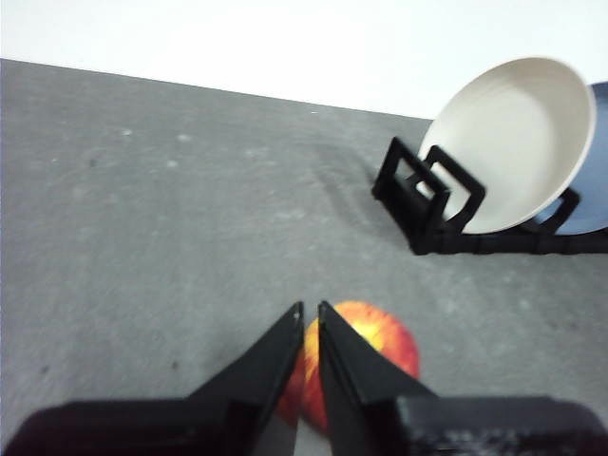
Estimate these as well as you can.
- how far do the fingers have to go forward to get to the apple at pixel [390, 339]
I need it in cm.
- ~10.9 centimetres
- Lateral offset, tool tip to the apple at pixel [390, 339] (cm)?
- 4.6 centimetres to the right
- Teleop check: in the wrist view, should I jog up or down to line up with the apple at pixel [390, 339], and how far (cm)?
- 7.8 centimetres down
